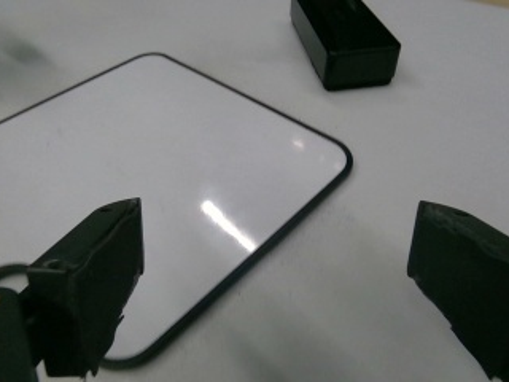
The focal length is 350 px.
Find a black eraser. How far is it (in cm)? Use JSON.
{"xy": [352, 46], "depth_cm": 22.4}
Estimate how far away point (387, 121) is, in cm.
21.4
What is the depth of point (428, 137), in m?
0.201
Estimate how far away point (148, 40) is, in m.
0.316
